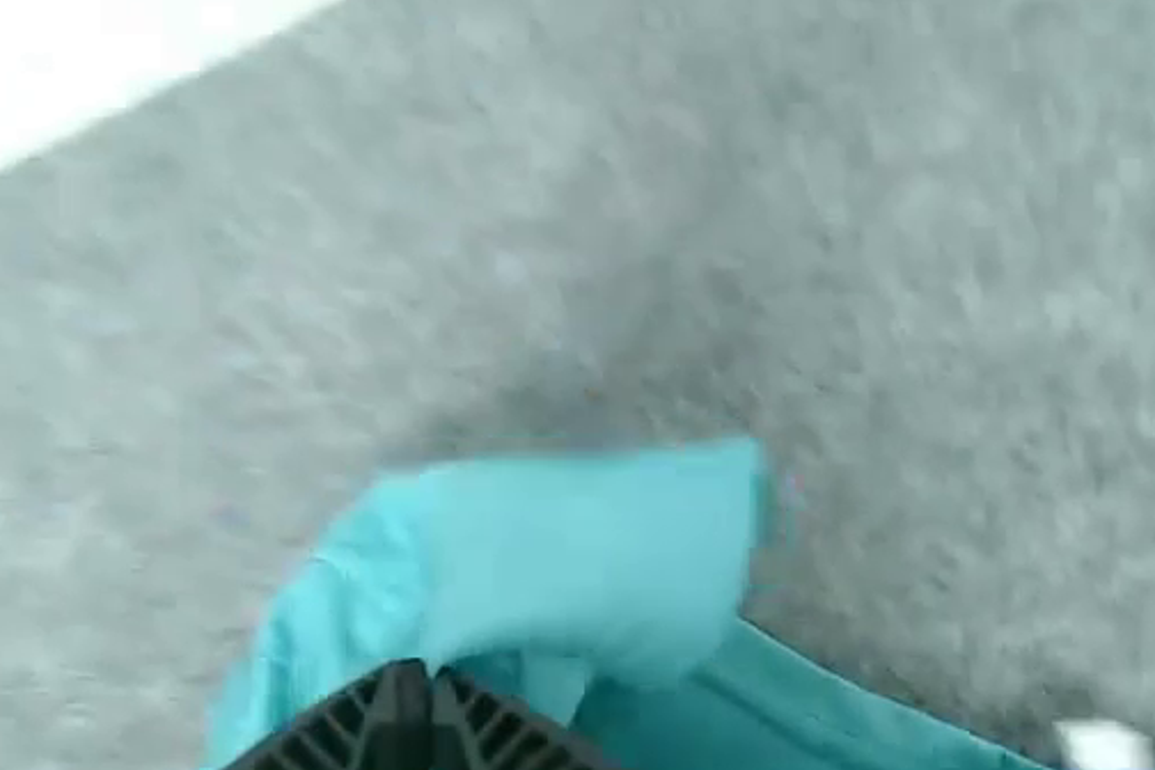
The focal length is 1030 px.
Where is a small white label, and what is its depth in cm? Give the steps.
Pixel: (1103, 752)
Endpoints: (1062, 751), (1151, 751)
Size in the image = 1151 - 1062 = 89 px
Physical size ≈ 1.8 cm
Depth = focal length × physical size / size in the image = 1030 × 1.8 / 89 = 20.8 cm
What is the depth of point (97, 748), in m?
0.259
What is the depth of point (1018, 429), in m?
0.240
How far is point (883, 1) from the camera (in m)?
0.267
